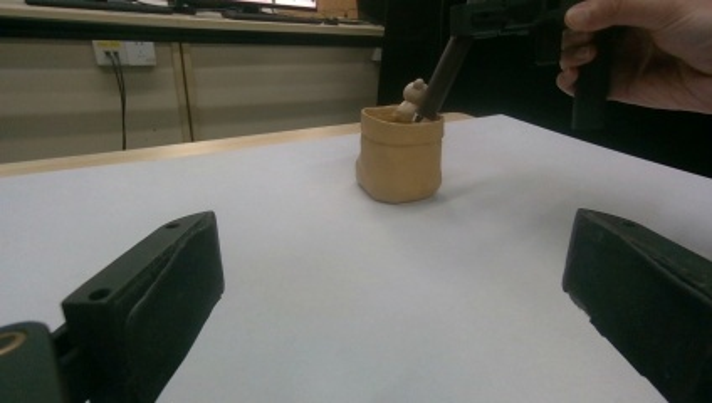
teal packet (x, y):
No teal packet in this image
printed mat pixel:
No printed mat in view
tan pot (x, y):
(398, 153)
